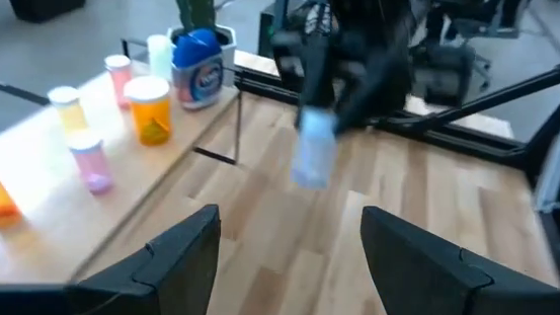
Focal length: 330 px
<question>If pixels are streamed from the bottom row upward, does the pink bottle at (84,142) arrive before the white cap at (147,87)?</question>
<answer>yes</answer>
<question>If this photo were rotated 180 degrees, which would then sit nearer the top edge, the white cap at (147,87) or the pink bottle at (84,142)?</question>
<answer>the pink bottle</answer>
